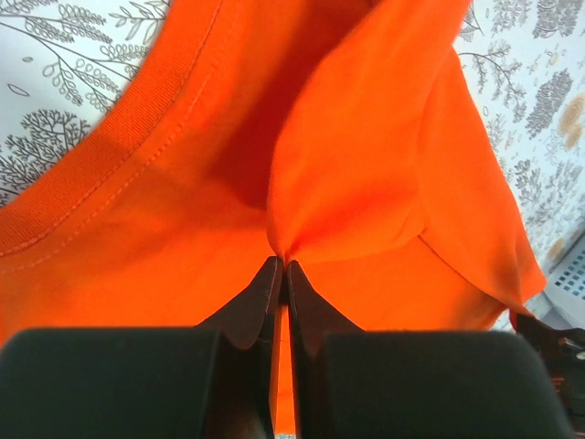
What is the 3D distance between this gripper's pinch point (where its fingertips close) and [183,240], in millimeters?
72

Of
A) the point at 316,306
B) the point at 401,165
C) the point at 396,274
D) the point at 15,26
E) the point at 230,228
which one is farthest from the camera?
the point at 396,274

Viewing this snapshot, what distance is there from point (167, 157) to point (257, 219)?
0.07 metres

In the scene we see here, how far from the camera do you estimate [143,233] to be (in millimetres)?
180

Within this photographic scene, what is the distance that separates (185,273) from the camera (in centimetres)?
20.7

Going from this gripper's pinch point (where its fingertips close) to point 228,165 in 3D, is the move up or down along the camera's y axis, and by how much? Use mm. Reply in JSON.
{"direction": "up", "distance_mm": 48}

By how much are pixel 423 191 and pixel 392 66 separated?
11.2 cm

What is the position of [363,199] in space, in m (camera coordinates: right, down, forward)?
(0.050, -0.015, 0.230)

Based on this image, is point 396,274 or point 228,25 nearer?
point 228,25

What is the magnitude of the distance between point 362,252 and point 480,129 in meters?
0.13

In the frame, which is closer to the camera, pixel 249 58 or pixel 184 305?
pixel 249 58

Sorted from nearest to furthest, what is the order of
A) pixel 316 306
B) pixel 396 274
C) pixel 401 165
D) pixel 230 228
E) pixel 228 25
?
1. pixel 316 306
2. pixel 228 25
3. pixel 230 228
4. pixel 401 165
5. pixel 396 274

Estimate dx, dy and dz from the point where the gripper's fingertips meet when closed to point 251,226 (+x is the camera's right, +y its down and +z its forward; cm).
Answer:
(-1.9, -1.6, 6.5)

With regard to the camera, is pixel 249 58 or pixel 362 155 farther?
pixel 362 155

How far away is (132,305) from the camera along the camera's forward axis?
19.7cm

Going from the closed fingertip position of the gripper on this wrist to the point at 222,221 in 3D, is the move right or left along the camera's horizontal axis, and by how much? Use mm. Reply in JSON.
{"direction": "left", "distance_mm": 34}

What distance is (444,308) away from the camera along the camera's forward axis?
0.41 metres

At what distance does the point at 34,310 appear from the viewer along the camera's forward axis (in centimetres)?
16.7

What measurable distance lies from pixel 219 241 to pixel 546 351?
44.2 cm

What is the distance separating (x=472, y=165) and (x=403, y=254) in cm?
9.3

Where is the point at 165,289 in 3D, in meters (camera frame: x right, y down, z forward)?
(-0.068, 0.038, 0.204)

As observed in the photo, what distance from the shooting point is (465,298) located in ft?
1.42

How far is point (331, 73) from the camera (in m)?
0.17

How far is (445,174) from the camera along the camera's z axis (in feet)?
0.92

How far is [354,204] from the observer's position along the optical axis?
0.741 ft

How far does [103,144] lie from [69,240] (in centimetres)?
4.8

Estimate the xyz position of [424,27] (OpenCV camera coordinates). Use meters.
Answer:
(0.074, -0.103, 0.188)
